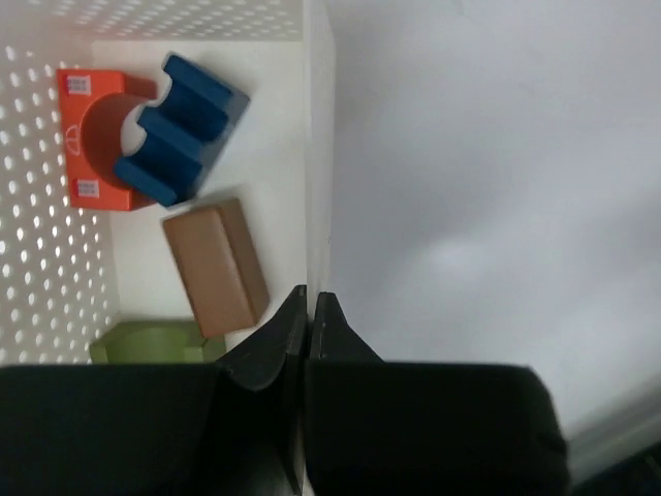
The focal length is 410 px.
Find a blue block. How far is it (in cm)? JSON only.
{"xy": [189, 128], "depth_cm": 18.6}
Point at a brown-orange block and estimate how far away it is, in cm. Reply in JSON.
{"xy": [97, 98], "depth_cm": 17.9}
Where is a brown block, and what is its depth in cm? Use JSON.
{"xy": [210, 240], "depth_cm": 19.6}
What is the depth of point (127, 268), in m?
0.22
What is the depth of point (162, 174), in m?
0.19
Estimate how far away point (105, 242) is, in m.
0.21
